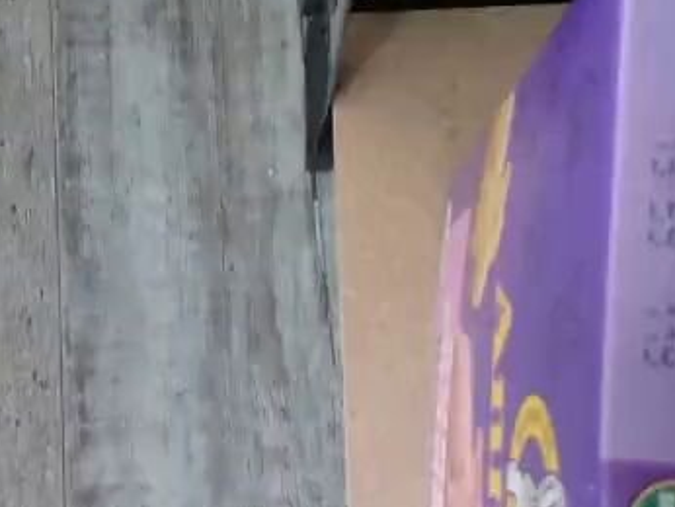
Which of the surface at (147,322) or the surface at (506,112) is the shorter distance from the camera? Reply in plain English.
Answer: Of the surface at (147,322) and the surface at (506,112), the shallower in depth is the surface at (506,112).
At what distance from the camera does the surface at (313,90) appear? Give it in m. Reply in plain English.
Answer: As far as I can tell, the surface at (313,90) is 0.379 meters from the camera.
How far off is the surface at (207,375) from whoever took this picture? Give it in m. Reply in plain English.
Answer: The z-distance from the camera to the surface at (207,375) is 0.392 meters.
In this picture, how far from the camera is the surface at (287,377)? Give it in m. Reply in plain English.
Answer: The range from the camera to the surface at (287,377) is 0.394 meters.
